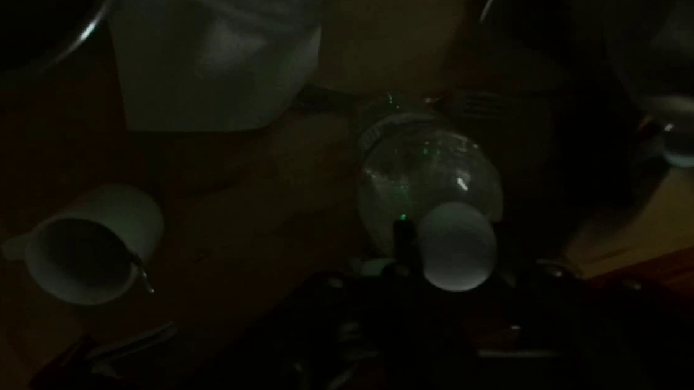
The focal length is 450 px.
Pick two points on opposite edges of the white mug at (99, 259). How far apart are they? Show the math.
Real size ≈ 8.3 cm
Edges: (67, 207), (121, 295)
Size in the image = √((121 − 67)² + (295 − 207)²) = 103 px
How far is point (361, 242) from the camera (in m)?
0.49
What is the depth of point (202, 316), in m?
0.51
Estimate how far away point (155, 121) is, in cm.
41.4
